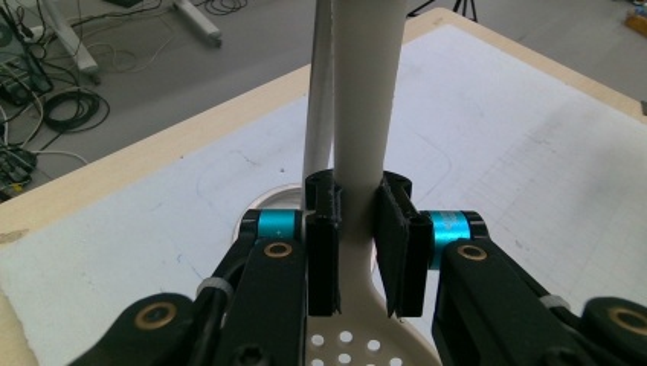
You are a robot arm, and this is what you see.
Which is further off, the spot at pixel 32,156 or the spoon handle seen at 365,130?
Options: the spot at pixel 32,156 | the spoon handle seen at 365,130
the spot at pixel 32,156
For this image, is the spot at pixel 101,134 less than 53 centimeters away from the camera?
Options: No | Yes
No
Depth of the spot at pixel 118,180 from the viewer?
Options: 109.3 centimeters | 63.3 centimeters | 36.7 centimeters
36.7 centimeters
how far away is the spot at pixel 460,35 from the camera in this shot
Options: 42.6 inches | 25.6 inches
25.6 inches
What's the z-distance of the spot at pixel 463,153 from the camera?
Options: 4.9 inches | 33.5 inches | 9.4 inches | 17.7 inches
17.7 inches
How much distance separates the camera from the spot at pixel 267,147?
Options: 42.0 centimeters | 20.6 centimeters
42.0 centimeters
